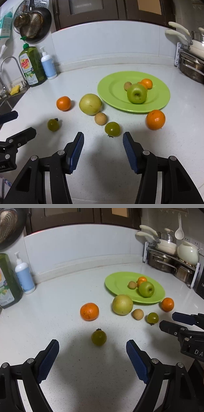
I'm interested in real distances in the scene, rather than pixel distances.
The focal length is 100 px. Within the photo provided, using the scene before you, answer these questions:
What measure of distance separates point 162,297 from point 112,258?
1.251 feet

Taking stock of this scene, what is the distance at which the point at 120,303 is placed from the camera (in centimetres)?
21.5

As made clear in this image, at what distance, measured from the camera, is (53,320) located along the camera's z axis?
8.92 inches

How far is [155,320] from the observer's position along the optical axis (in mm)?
205

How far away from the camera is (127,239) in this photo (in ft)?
1.624

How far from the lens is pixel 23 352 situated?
153 millimetres

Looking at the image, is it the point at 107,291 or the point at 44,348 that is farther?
the point at 107,291

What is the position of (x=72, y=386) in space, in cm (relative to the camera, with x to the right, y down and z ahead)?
(-4.5, 12.3, 12.1)

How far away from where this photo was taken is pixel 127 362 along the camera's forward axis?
156 mm

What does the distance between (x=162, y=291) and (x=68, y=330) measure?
12.93 inches

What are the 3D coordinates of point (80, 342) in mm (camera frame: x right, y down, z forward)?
(-41, 63, 186)

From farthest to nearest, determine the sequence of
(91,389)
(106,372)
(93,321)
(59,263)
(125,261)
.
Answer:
1. (125,261)
2. (59,263)
3. (93,321)
4. (106,372)
5. (91,389)

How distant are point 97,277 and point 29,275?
0.929 ft

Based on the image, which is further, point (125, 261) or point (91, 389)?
point (125, 261)

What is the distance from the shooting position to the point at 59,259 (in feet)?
1.299

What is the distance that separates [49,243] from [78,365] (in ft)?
1.537

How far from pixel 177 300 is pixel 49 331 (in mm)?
434

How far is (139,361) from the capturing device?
0.250ft

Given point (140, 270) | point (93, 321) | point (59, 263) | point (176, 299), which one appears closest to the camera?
point (93, 321)

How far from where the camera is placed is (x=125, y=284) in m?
0.353

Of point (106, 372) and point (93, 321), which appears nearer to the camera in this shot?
point (106, 372)

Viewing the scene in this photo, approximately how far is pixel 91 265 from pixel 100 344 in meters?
0.435

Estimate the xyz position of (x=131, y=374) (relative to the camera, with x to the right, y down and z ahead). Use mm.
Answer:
(52, 107, 138)
